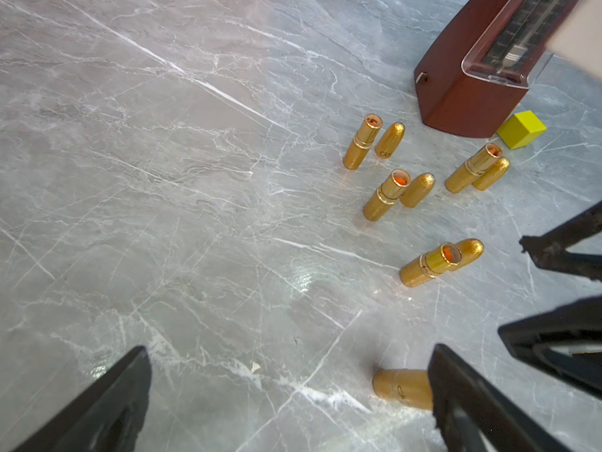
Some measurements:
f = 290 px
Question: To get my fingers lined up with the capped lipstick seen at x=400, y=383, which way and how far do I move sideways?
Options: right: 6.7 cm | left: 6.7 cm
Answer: right: 6.7 cm

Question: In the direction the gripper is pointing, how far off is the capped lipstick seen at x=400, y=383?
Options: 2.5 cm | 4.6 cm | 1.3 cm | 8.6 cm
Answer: 4.6 cm

